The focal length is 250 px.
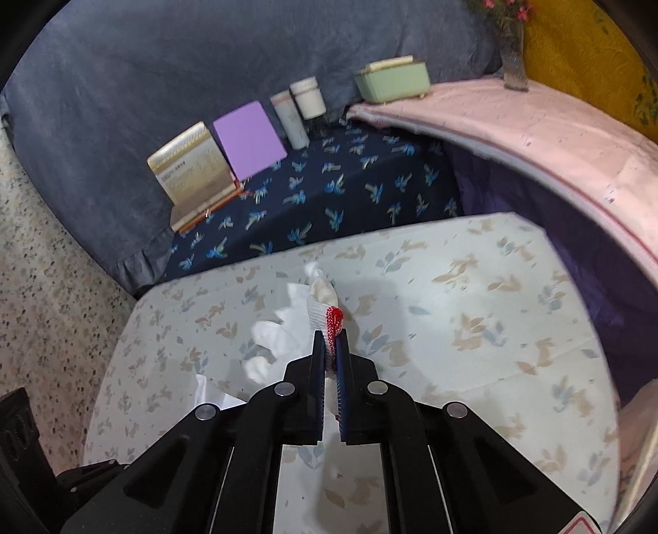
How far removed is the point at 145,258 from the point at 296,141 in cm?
62.2

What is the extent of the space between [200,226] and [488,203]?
0.715 meters

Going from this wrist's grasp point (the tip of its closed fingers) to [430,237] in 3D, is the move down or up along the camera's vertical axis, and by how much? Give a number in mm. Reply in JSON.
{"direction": "up", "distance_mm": 77}

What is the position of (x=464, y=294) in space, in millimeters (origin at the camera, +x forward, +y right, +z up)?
(196, 114, -16)

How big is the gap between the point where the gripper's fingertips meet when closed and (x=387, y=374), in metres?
0.071

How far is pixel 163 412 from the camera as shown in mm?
213

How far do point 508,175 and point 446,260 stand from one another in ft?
1.234

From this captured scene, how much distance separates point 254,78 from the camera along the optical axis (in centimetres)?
56.5

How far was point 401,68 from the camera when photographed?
48.0 centimetres

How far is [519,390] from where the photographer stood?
128 mm

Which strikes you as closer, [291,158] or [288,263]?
[288,263]

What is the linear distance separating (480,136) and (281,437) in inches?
17.36

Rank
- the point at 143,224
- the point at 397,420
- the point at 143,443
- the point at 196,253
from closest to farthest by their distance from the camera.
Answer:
the point at 397,420 < the point at 143,443 < the point at 196,253 < the point at 143,224

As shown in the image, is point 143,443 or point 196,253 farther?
point 196,253

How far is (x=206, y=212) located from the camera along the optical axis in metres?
0.591

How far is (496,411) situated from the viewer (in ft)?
0.416

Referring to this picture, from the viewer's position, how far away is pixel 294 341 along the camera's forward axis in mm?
207

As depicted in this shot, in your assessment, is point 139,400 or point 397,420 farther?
point 139,400

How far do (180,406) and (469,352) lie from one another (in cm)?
28.1

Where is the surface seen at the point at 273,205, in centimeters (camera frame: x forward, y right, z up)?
(49.4, -11.6, 14.3)

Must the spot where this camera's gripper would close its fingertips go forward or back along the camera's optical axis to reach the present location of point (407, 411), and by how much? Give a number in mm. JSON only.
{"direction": "back", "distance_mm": 62}

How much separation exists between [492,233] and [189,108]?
80.8 centimetres

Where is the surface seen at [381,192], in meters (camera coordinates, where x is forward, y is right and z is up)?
(0.527, 0.109, 0.183)

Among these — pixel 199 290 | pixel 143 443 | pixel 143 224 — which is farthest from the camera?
pixel 143 224

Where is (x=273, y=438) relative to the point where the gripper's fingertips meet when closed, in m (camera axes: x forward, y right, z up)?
(-0.071, -0.017, -0.008)

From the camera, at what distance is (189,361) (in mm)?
253

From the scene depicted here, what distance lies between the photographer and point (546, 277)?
0.564 feet
